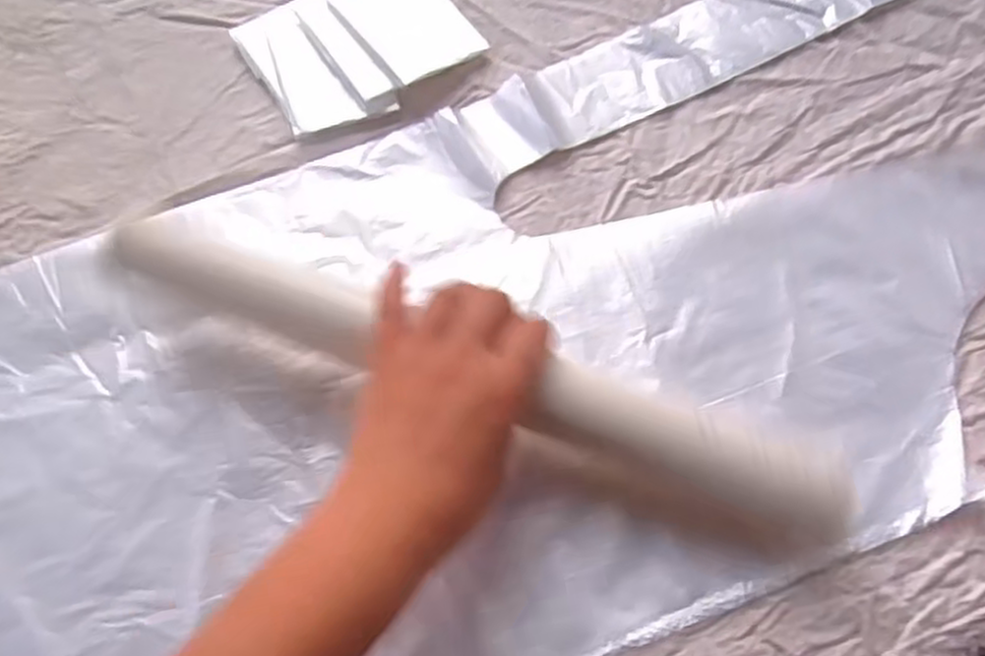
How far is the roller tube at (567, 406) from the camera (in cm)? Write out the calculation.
Edges: (108, 251), (854, 519)
Real size ≈ 38.1 cm
Size in the image = √((854 - 108)² + (519 - 251)²) = 793 px
Focal length ≈ 760 px
Distance = focal length · real size / size in the image = 760 · 38.1 / 793 = 36.5 cm
